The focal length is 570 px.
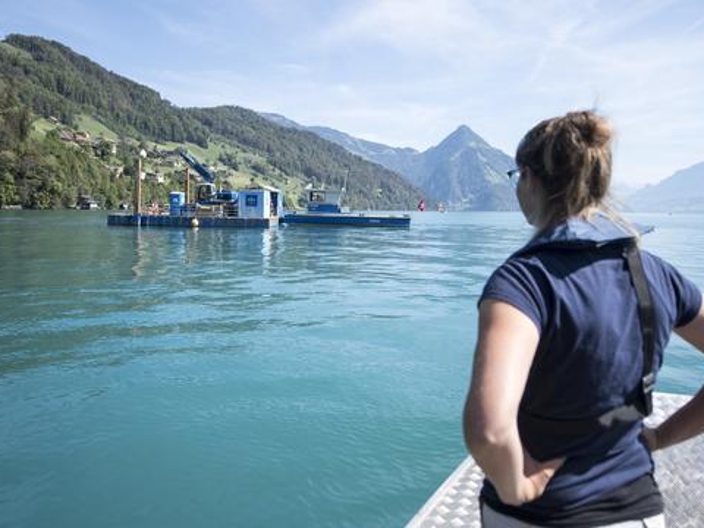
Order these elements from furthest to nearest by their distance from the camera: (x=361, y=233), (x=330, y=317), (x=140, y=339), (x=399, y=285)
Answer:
(x=361, y=233)
(x=399, y=285)
(x=330, y=317)
(x=140, y=339)

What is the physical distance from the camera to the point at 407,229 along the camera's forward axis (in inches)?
3090

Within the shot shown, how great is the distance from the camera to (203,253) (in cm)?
3521

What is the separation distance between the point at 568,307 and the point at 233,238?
48.6 m

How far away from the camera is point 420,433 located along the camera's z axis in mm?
7721

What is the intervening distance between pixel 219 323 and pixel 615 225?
13602 mm

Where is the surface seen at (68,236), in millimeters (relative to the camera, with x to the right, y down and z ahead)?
(-20849, -2004, 43836)

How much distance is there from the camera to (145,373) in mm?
10278

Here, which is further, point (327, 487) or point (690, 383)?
point (690, 383)

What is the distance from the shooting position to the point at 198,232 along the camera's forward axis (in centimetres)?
5601

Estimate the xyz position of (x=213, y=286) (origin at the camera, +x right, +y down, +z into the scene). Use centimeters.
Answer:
(-505, 83, 2140)

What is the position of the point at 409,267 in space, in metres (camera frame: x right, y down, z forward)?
(3.05, 0.19, 29.94)

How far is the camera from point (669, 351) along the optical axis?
40.4ft

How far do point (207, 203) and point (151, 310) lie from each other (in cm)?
5363

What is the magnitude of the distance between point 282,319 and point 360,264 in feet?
51.2

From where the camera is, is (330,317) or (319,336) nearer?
(319,336)

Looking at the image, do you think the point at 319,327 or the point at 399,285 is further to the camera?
the point at 399,285

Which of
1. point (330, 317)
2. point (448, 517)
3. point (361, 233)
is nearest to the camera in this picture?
point (448, 517)

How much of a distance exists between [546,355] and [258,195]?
65.1m

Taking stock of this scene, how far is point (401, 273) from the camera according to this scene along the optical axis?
27.1 metres

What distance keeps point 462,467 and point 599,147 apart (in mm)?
3321

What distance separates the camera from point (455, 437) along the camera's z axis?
25.0ft

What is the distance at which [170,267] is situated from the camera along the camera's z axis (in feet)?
88.8
